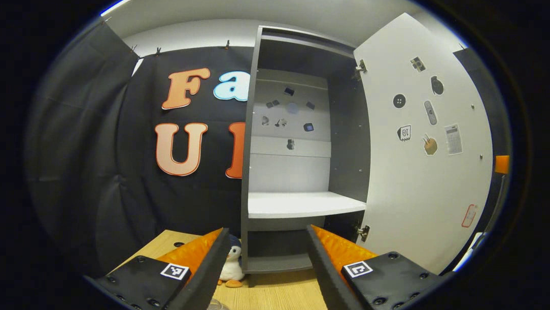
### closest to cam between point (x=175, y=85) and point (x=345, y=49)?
Point (x=345, y=49)

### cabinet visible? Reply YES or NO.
YES

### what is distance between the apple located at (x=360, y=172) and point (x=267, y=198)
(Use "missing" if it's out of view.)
missing

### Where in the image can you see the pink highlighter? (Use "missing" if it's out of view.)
missing

